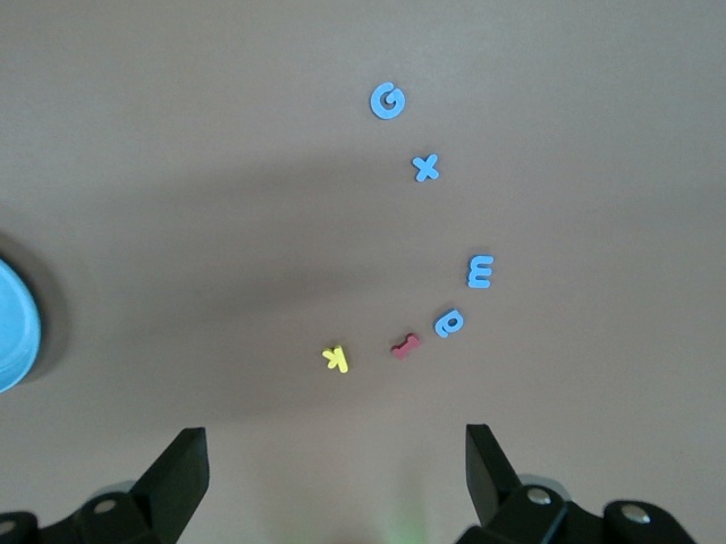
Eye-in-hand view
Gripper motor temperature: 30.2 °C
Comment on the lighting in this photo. Dim and soft, with faint shadows.
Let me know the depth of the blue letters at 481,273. I'd say 47.9 centimetres.
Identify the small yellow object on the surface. It is a yellow letter that looks like a Y.
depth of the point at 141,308 Depth: 48.5 centimetres.
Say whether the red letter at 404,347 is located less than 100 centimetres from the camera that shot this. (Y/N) Y
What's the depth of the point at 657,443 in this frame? Maybe 57.6 centimetres.
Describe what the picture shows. Several small colorful letter-shaped pieces lie scattered on a plain grayish surface, with part of a round blue object at the left edge and black gripper fingers at the bottom.
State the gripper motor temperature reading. The gripper motor temperature is 30.2 °C.
